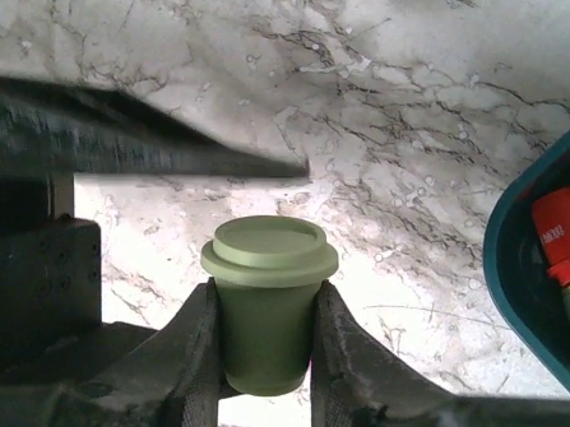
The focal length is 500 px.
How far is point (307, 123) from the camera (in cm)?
33.1
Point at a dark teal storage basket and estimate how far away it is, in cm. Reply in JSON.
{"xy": [529, 292], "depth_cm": 26.4}
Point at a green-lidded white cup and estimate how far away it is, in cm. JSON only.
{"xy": [268, 263], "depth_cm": 12.1}
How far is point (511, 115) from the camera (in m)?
0.284
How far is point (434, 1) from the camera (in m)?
0.303
